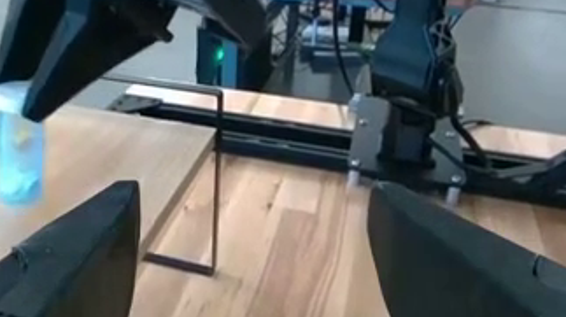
### If the camera pans left, does the blue bottle at pixel 21,142 leave the frame earlier or later than whatever is at the centre right now?
a) earlier
b) later
b) later

### To protect a centred gripper from the blue bottle at pixel 21,142, on which side should a bumper pad go, right or left?
a) left
b) right
a) left

